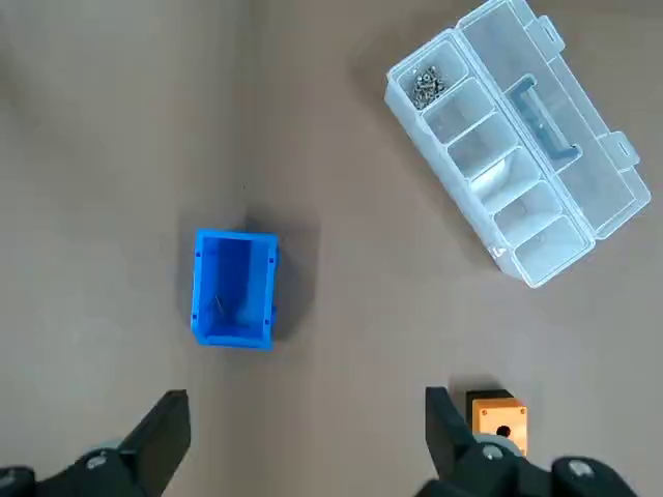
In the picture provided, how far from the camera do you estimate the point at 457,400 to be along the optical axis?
65.3 cm

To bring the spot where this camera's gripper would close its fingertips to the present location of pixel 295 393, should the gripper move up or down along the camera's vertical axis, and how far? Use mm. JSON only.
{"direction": "down", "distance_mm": 179}

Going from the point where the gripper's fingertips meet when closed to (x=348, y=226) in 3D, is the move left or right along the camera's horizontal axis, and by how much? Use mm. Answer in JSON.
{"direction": "right", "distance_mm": 33}

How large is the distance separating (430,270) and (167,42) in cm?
54.2

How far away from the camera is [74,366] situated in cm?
64.4

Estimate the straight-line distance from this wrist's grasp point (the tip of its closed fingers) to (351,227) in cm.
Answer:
48.9

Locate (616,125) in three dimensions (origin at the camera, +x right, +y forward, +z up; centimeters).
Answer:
(44.8, 62.8, 19.7)

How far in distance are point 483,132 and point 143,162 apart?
0.52 metres

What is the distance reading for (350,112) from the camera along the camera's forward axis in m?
0.62

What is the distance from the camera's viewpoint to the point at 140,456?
0.11 m

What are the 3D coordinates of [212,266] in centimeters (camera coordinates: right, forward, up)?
(-18.1, 60.6, -2.5)

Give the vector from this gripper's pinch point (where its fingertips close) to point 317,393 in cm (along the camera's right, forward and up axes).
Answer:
(-1.6, 49.5, -17.9)

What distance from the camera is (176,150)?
24.57 inches

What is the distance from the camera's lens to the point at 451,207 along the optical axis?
634 millimetres

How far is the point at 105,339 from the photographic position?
0.64 meters

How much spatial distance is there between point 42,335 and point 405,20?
2.496ft

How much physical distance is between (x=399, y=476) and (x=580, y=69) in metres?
0.71

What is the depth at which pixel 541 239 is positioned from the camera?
600 millimetres

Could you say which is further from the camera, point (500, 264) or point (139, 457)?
point (500, 264)

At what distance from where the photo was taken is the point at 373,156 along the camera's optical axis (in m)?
0.63

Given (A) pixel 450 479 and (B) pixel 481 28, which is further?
(B) pixel 481 28

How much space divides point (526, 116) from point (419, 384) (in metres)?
0.45

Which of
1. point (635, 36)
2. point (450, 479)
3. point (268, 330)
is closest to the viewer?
point (450, 479)

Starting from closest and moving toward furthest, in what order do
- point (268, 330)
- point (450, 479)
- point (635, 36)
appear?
point (450, 479) < point (268, 330) < point (635, 36)

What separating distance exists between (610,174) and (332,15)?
1.570ft

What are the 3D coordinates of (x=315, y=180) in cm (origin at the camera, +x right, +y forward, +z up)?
(-2.7, 62.9, 10.9)
